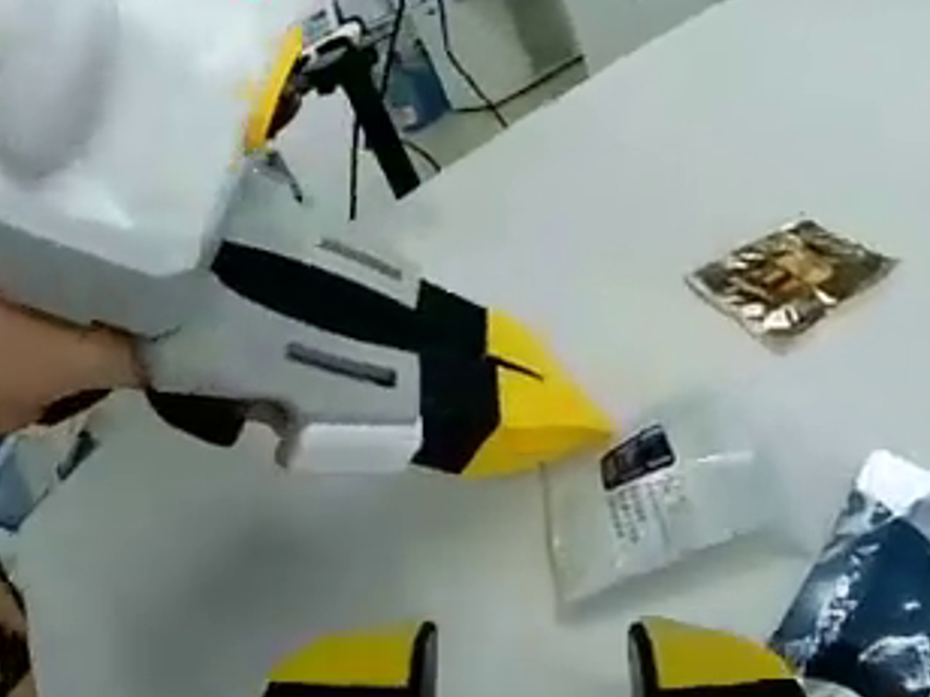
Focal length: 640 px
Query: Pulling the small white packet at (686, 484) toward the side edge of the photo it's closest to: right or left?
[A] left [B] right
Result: B
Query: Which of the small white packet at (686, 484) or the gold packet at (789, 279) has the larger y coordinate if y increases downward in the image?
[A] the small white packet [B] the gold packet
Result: A
